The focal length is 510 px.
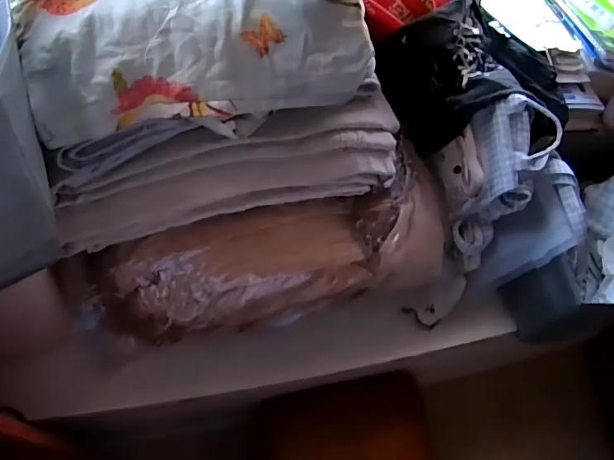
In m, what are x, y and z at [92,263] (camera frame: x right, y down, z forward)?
(-0.314, 0.047, 0.692)

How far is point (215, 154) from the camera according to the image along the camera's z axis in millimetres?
681

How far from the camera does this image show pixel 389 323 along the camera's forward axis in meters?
0.94

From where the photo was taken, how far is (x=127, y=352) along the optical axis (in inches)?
29.77

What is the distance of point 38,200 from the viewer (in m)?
0.45

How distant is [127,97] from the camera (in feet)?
1.80

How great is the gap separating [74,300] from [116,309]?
0.221ft

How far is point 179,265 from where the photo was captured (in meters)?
0.69

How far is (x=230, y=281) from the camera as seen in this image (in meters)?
0.71

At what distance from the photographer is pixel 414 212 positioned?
0.79 meters

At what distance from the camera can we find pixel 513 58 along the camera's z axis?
2.894ft

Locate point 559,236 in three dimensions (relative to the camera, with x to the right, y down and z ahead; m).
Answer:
(0.460, -0.007, 0.827)

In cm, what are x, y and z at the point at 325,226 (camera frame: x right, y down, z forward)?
(2.7, -0.6, 73.9)
